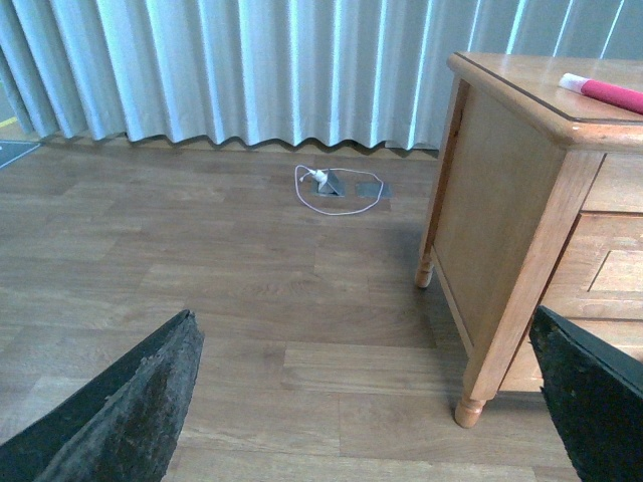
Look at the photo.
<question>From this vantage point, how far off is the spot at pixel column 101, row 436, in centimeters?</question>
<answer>6.2</answer>
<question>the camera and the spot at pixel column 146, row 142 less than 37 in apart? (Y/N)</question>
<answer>N</answer>
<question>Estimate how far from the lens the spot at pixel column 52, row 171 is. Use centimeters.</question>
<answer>149.2</answer>
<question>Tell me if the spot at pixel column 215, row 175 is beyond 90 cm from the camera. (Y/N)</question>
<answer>Y</answer>
